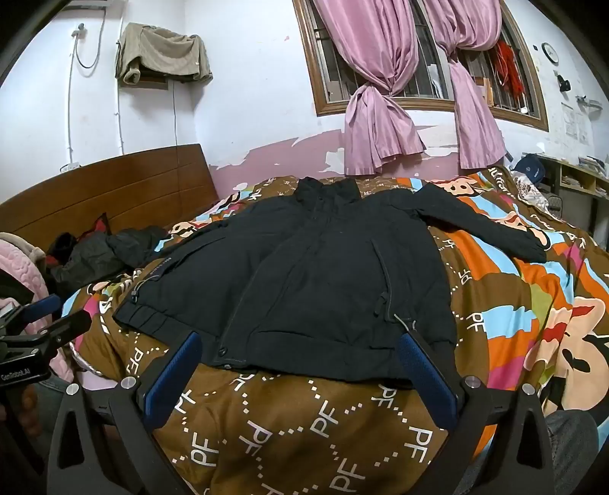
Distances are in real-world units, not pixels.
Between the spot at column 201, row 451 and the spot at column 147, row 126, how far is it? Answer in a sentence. The direct distance between the spot at column 147, row 126 and the spot at column 201, row 451 works out to 157.3 cm.
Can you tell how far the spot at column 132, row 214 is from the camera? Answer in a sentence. The camera is separated from the spot at column 132, row 214 by 91.6 cm.
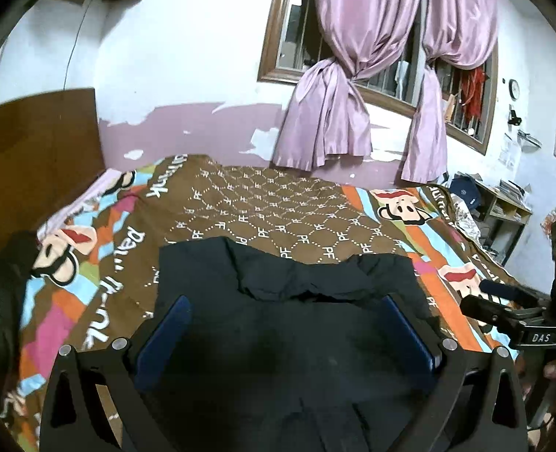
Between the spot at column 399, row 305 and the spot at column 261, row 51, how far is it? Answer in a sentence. The direct distance between the spot at column 261, row 51 and the spot at column 399, row 305 works out to 113.2 cm.
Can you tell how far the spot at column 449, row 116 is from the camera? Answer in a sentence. The camera is separated from the spot at column 449, row 116 by 102.2 cm.
